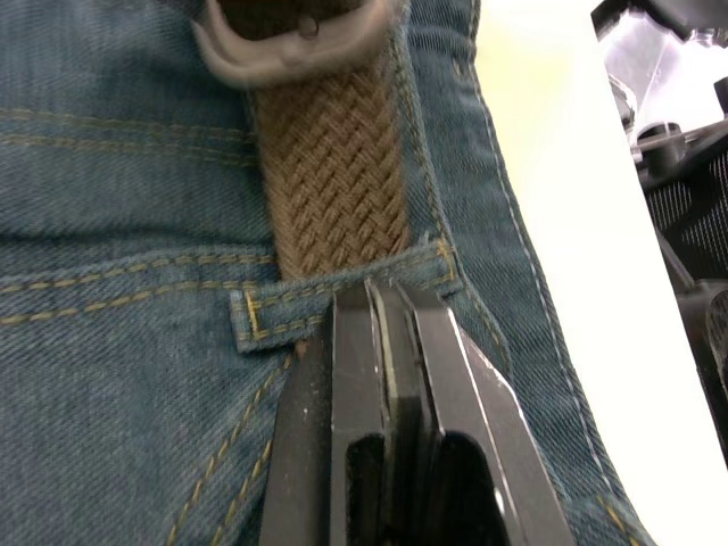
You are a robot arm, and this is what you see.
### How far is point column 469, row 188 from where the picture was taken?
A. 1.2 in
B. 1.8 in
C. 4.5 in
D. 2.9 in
C

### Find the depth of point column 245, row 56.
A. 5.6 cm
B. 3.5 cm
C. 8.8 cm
C

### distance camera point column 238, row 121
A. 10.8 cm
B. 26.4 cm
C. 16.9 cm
A

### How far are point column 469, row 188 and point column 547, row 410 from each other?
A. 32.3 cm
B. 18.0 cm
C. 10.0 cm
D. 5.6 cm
D

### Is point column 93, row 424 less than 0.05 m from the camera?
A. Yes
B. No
B

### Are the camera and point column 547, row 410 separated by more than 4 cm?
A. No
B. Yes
B

